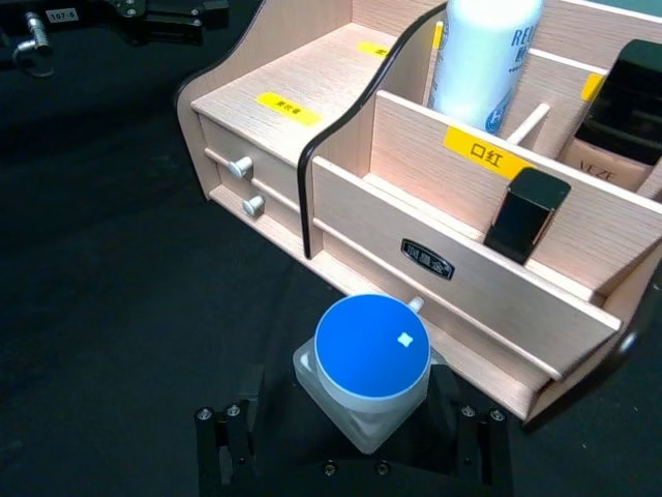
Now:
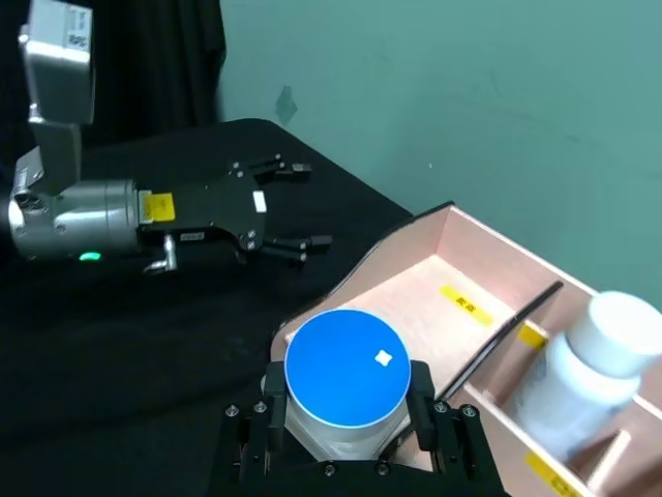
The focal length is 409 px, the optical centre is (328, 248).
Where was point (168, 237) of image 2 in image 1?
[30, 15]
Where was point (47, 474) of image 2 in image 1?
out of view
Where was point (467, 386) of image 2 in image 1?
[381, 91]
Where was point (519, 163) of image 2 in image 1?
out of view
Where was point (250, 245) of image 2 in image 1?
[131, 13]
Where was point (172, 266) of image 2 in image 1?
[41, 43]
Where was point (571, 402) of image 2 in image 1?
[475, 43]
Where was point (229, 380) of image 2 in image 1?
[158, 190]
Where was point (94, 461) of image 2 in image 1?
[27, 275]
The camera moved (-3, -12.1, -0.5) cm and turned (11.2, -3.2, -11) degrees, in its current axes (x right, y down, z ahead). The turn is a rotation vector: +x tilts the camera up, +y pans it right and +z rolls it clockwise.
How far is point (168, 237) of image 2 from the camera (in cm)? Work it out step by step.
Match in image 1: (30, 15)
Lens distortion: small
With the camera's turn undone = (30, 15) rotated by (-11.2, 3.2, 11) degrees = (125, 74)
Parallax in y = 74 - 237 = -163 px
Pixels from centre = 74 - 248 = -174 px
Depth = (focal length * move down - pixels from centre * move ahead) / parallax = (409 * (-12.1) - (-174) * (-0.5)) / (-163) = (-4948.9 - 87) / (-163) = -5035.9 / (-163) = 30.9 cm
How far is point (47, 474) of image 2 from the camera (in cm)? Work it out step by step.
Match in image 1: out of view, so can't triangulate
Estimated depth ≈ 28.8 cm
